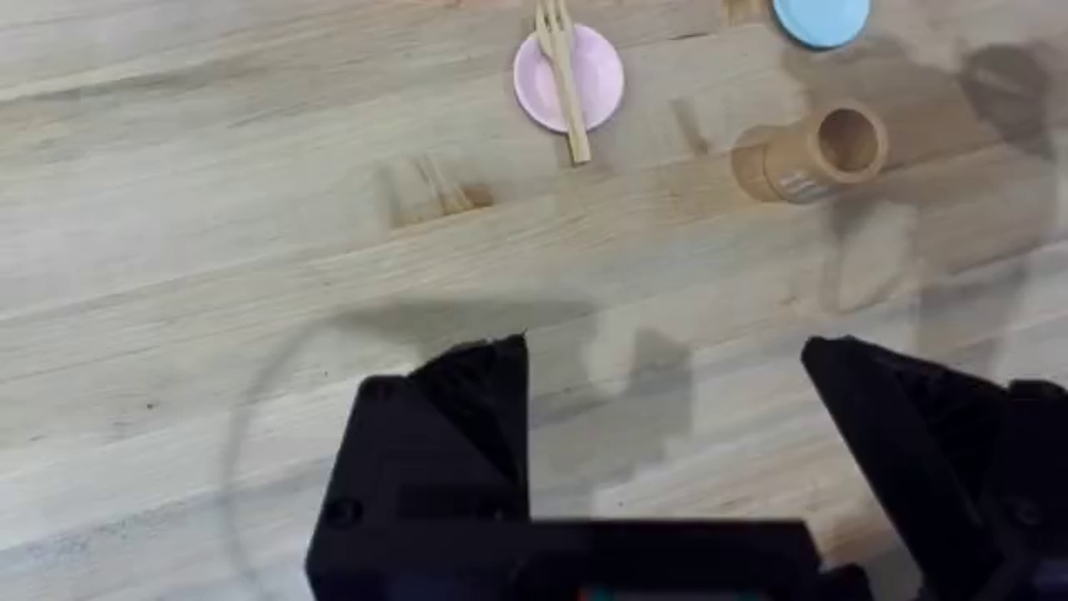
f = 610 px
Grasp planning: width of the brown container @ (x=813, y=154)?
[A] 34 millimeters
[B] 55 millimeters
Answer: B
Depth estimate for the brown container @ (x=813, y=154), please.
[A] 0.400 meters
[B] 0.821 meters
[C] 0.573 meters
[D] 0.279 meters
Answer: A
